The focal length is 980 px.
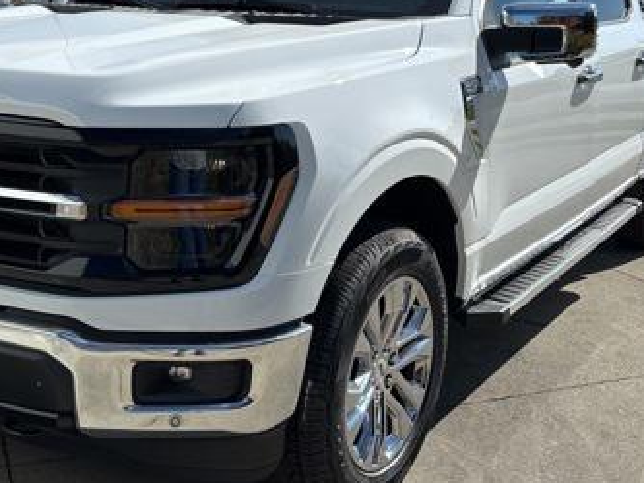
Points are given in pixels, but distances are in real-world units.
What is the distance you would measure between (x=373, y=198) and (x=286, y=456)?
2.46ft

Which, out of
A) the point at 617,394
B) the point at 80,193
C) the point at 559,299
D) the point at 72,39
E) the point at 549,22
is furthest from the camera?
the point at 559,299

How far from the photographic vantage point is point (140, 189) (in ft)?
7.61

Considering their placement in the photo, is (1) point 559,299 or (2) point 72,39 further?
(1) point 559,299

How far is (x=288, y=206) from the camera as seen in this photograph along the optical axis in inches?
94.9

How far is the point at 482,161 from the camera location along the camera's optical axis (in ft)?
11.2

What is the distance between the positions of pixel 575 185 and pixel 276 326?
2.38 meters

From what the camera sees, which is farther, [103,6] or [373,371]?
[103,6]

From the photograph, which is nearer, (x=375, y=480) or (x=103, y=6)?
(x=375, y=480)

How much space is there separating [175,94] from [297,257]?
0.50 m

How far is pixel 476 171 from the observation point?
3357mm

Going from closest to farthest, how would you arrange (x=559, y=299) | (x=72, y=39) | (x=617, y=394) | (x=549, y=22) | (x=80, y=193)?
(x=80, y=193) → (x=72, y=39) → (x=549, y=22) → (x=617, y=394) → (x=559, y=299)

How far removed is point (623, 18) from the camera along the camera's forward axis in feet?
17.1

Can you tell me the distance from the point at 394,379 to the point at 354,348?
388 millimetres

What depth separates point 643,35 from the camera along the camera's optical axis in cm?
530

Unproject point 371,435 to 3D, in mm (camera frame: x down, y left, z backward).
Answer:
(579, -146, -3012)

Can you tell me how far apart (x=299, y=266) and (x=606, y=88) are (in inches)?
107

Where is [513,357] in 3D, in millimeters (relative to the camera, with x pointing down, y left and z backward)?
(504, -833, -4403)

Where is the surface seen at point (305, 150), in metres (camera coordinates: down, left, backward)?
(-0.23, 0.04, -2.44)

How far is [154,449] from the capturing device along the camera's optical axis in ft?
8.13

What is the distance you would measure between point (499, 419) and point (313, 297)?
150 centimetres

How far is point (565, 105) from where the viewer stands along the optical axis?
4.12 meters

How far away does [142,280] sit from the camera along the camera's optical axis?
2.35 meters
